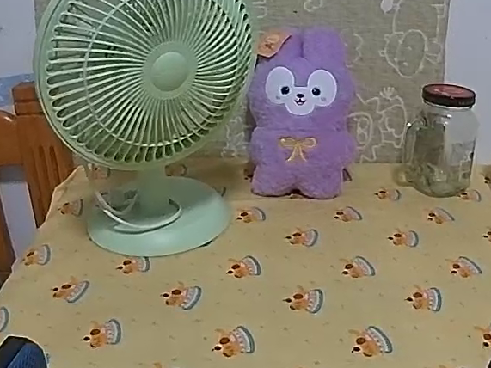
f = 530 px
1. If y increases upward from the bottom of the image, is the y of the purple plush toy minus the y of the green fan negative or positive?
Negative
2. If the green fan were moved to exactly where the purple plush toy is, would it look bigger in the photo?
No
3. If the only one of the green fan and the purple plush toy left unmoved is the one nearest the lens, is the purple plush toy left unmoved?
No
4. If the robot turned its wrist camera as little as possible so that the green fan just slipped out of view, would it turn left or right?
Right
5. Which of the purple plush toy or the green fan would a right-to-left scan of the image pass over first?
The purple plush toy
